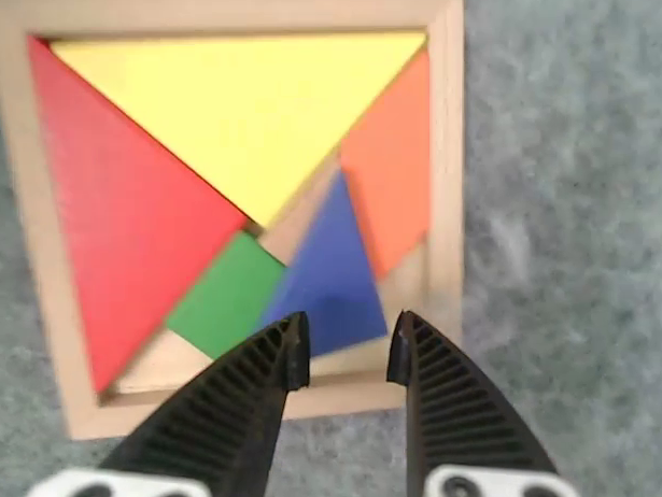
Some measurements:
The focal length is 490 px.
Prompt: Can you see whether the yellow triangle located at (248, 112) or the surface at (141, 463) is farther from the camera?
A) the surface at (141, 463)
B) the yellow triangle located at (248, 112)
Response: B

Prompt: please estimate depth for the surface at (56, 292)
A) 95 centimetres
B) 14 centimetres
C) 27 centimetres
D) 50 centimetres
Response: B

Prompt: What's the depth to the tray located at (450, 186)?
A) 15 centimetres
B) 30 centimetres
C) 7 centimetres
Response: A

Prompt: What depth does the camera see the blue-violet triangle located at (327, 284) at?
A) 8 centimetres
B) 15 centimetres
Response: B

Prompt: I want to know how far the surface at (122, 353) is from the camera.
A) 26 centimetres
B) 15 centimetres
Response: B

